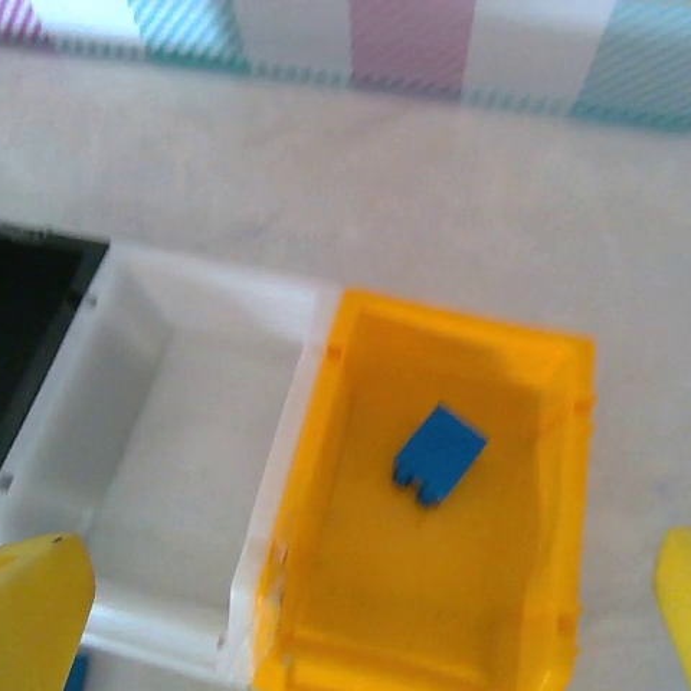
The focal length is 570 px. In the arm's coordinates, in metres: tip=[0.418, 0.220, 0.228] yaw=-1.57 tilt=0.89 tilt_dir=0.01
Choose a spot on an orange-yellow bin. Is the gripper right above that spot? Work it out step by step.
Orange-yellow bin: at (383, 605)
Where the gripper would land: (374, 594)
Error right in the image ~ 0.005 m
Error up in the image ~ -0.005 m
Image right, in the arm's axes = (cos(yaw), sin(yaw)) = (cos(-1.57), sin(-1.57)) = (0.001, -1.000)
Image up, in the arm's axes = (-sin(yaw), cos(yaw)) = (1.000, 0.001)
Move = error right * image right + error up * image up = 0.005 * (0.001, -1.000) + (-0.005) * (1.000, 0.001) = (-0.005, -0.005) m
New position = tip + move = (0.418, 0.220) + (-0.005, -0.005) = (0.413, 0.215) m
Distance to move = sqrt((-0.005)**2 + (-0.005)**2) = 0.007 m
Lined up (within 0.02 m)? 0.007 < 0.02, so yes
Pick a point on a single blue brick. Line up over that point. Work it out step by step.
Single blue brick: at (438, 455)
Where the gripper would land: (374, 594)
Error right in the image ~ 0.033 m
Error up in the image ~ 0.063 m
Image right, in the arm's axes = (cos(yaw), sin(yaw)) = (cos(-1.57), sin(-1.57)) = (0.001, -1.000)
Image up, in the arm's axes = (-sin(yaw), cos(yaw)) = (1.000, 0.001)
Move = error right * image right + error up * image up = 0.033 * (0.001, -1.000) + 0.063 * (1.000, 0.001) = (0.063, -0.033) m
New position = tip + move = (0.418, 0.220) + (0.063, -0.033) = (0.481, 0.187) m
Distance to move = sqrt(0.063**2 + (-0.033)**2) = 0.071 m
Lined up to begin with (within 0.02 m)? 0.071 >= 0.02, so no
